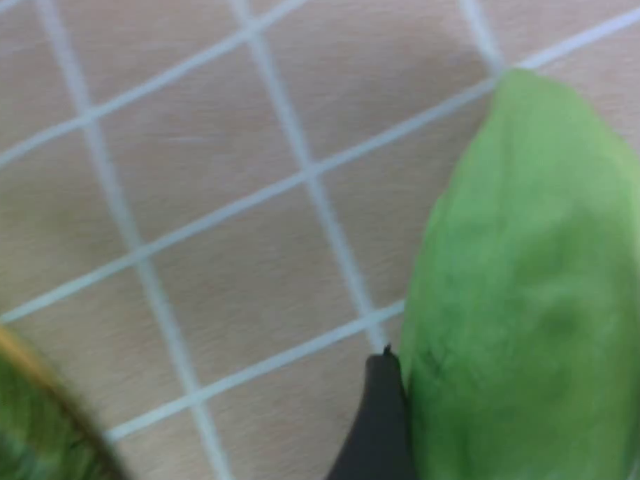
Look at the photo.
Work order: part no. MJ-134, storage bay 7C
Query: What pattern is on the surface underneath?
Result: It has a grid of pale lines on a brownish background.
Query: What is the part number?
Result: The part number is MJ-134.
Query: What's the distance from my viewpoint to the point at (533,266)? Give it in meters. A rough figure will do.
Result: I'd estimate 0.11 m.
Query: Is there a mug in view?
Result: No, there is no mug in view.
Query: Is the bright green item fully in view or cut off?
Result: cut off by the frame
